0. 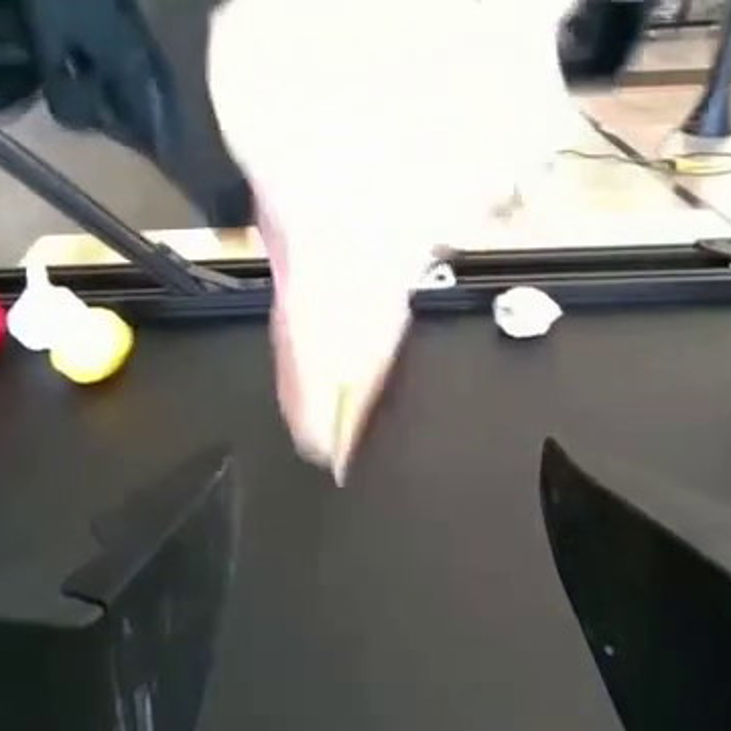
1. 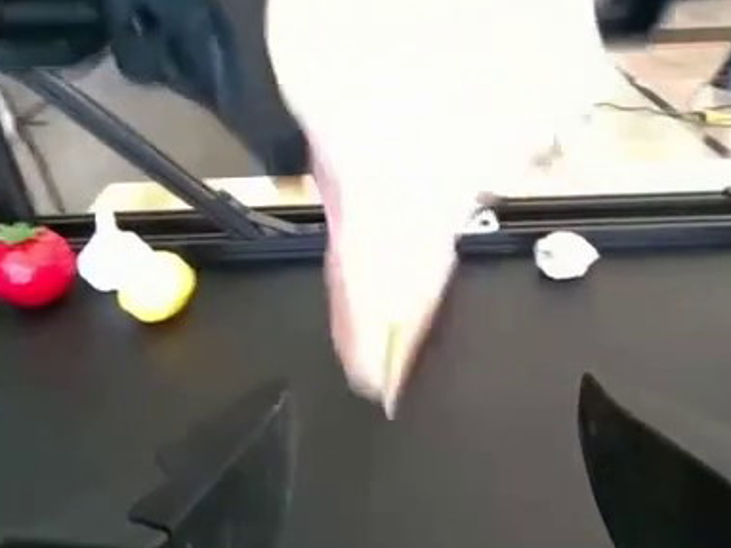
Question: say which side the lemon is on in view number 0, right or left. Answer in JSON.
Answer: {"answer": "left"}

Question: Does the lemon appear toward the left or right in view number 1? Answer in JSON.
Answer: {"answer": "left"}

